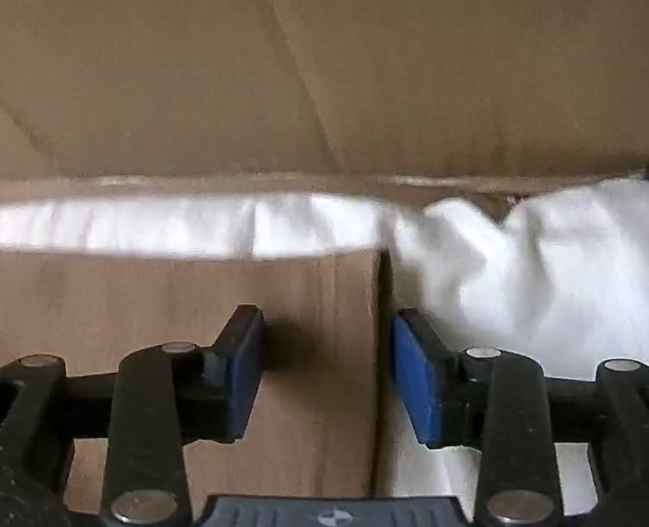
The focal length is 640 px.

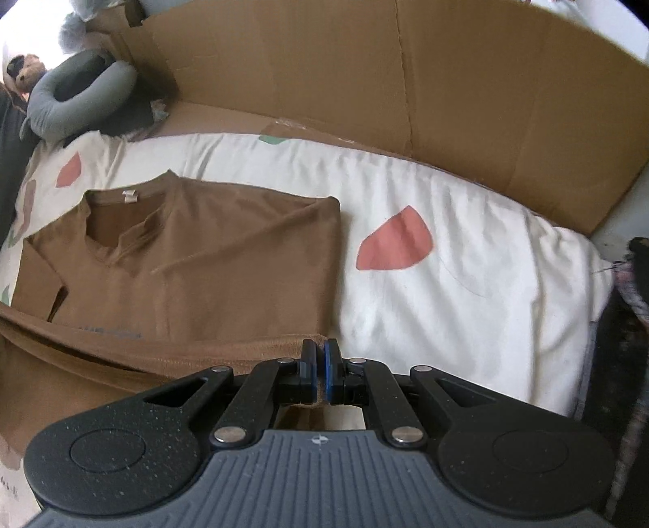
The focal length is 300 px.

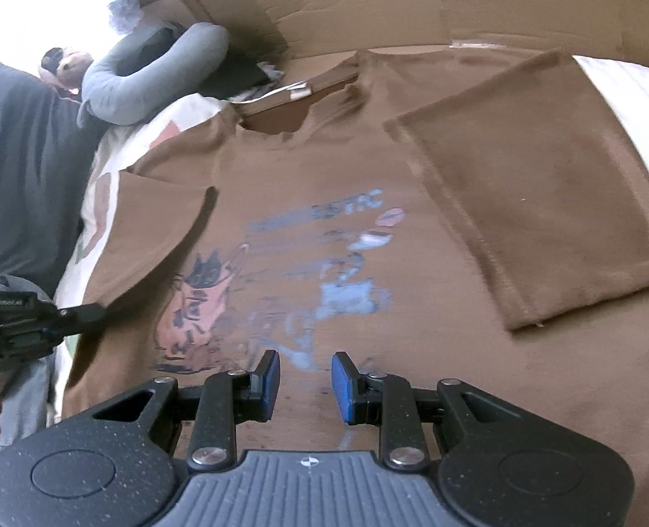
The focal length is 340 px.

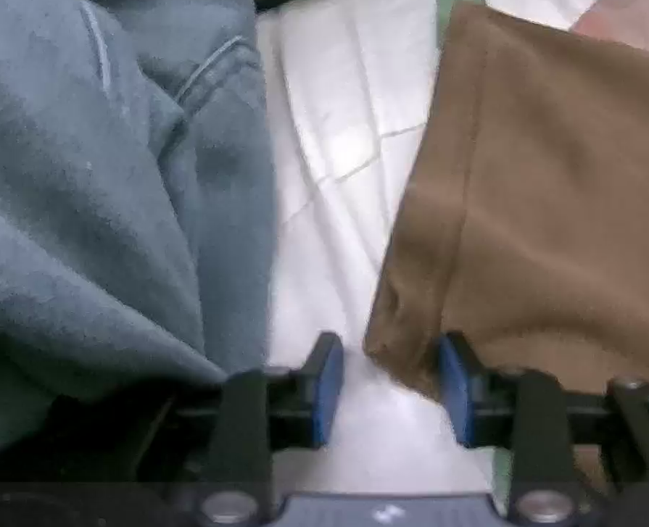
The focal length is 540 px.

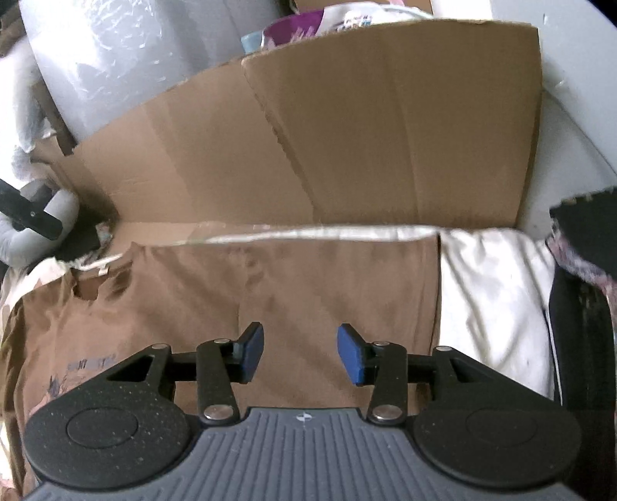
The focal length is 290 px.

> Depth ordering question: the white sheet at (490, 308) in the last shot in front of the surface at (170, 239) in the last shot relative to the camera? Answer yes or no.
Yes
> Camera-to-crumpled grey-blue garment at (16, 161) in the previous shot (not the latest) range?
0.077 metres
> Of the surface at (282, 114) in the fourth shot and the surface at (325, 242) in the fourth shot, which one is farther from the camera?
The surface at (282, 114) in the fourth shot
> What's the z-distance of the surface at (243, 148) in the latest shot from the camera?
0.292 metres
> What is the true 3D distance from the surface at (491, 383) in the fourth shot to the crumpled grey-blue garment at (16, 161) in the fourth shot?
0.097 metres
